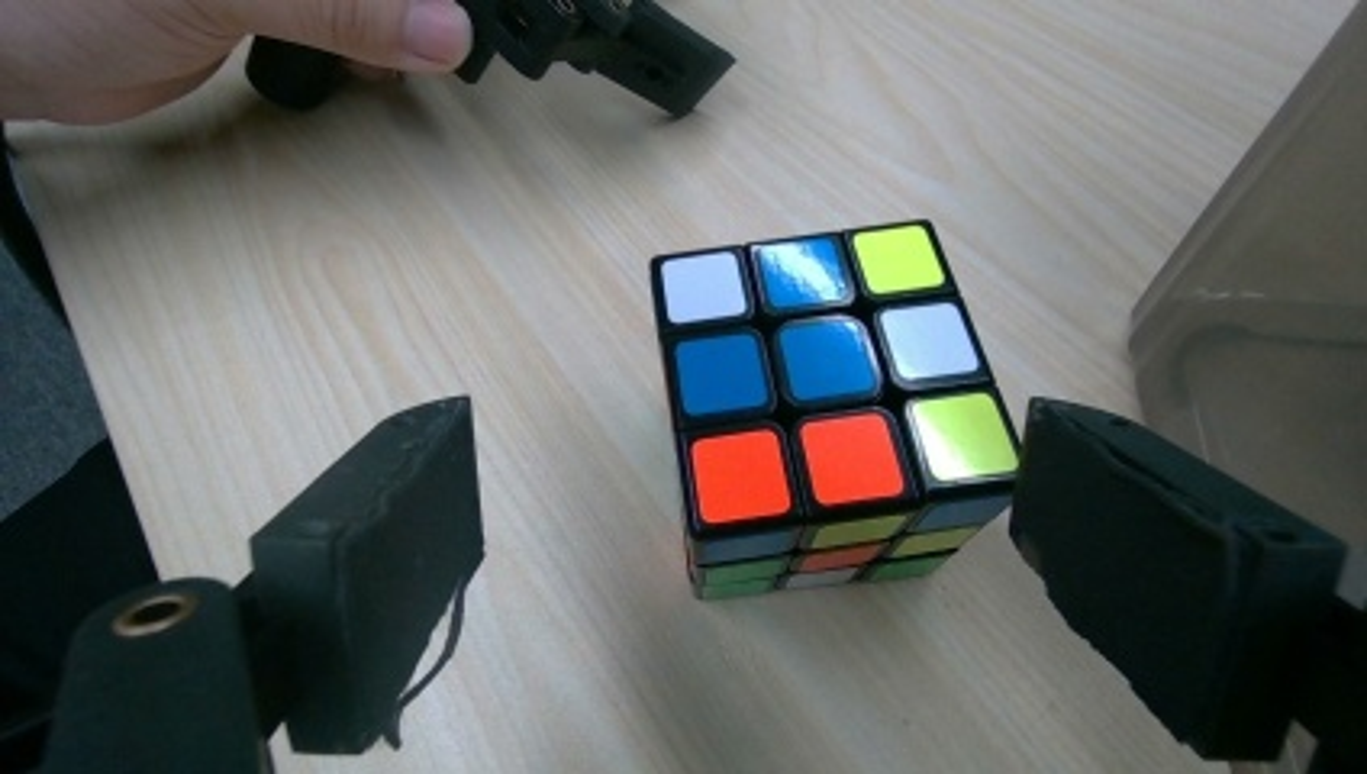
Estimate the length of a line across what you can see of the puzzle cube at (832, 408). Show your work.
Physical span ≈ 5.4 cm
Edge pixels: (676, 429), (993, 388)
Span in the image = sqrt((993 - 676)^2 + (429 - 388)^2) = 320 px
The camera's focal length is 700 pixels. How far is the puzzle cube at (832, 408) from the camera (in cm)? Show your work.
Distance from the camera = focal length * physical span / span in the image = 700 * 5.4 / 320 = 11.8 cm
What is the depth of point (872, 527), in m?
0.118
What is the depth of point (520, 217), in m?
0.215
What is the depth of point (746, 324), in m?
0.128
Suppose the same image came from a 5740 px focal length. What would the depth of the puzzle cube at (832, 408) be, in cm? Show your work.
Distance from the camera = focal length * physical span / span in the image = 5740 * 5.4 / 320 = 96.9 cm
